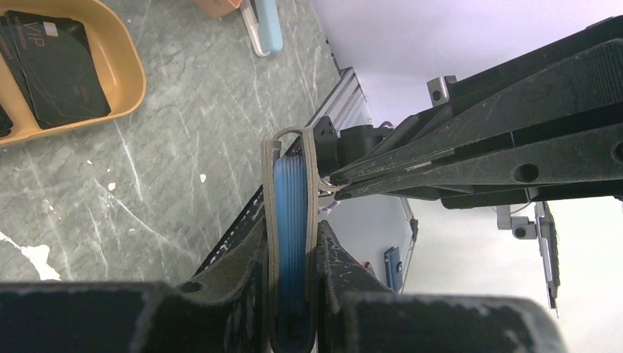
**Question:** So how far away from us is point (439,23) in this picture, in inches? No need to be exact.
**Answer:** 26 inches

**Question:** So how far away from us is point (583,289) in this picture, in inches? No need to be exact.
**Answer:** 37 inches

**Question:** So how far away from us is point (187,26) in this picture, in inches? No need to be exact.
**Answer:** 16 inches

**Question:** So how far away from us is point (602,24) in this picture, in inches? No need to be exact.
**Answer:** 5 inches

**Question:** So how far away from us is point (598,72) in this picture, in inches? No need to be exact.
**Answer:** 5 inches

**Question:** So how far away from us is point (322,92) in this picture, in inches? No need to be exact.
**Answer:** 26 inches

